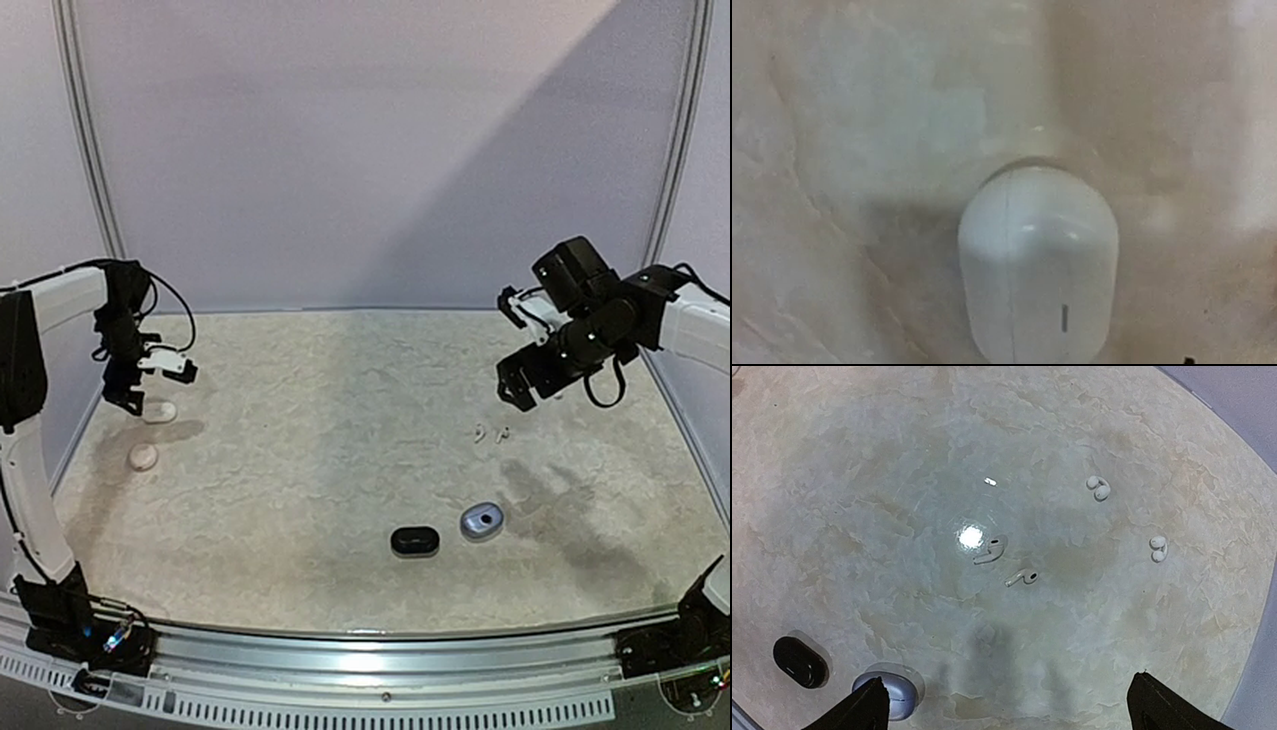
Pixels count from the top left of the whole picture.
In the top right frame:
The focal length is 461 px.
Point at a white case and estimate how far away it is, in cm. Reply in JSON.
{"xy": [1036, 270], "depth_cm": 11.0}
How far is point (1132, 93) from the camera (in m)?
0.103
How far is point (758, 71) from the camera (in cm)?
11.7
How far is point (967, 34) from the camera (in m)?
0.104
